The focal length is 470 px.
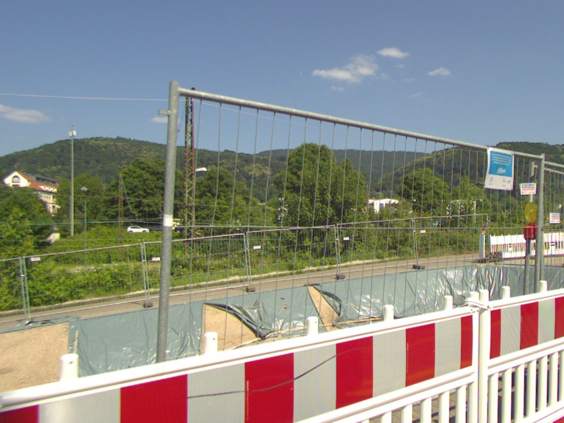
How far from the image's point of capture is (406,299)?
1645cm

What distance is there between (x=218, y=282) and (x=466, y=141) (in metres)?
17.5

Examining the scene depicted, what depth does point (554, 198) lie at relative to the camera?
4387 millimetres

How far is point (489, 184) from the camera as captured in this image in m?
3.56

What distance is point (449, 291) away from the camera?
17290 mm

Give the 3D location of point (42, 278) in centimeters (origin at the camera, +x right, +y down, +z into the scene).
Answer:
(-935, 254, 1945)

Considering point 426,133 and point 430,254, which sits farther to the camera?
point 430,254

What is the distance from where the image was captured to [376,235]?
83.7ft

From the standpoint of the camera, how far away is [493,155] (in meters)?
3.52

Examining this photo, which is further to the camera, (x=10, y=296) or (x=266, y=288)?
(x=10, y=296)

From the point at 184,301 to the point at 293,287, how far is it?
143 inches

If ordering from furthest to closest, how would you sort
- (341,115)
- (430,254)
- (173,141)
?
(430,254) > (341,115) > (173,141)

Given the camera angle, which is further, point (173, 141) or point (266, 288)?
point (266, 288)

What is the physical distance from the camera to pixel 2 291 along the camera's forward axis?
1899 centimetres

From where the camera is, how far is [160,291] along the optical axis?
19.3 meters

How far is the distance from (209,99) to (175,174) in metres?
0.36

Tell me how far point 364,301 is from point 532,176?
12233 mm

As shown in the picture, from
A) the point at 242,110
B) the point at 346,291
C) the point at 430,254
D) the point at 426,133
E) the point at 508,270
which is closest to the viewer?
the point at 242,110

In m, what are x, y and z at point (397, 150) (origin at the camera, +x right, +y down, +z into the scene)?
(0.73, -0.37, 2.96)

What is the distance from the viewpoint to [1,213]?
8275cm

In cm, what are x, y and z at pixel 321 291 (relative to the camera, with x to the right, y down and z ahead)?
(138, 261, 1609)

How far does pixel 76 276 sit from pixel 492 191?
19.8 meters

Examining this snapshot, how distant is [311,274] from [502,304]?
7.65m
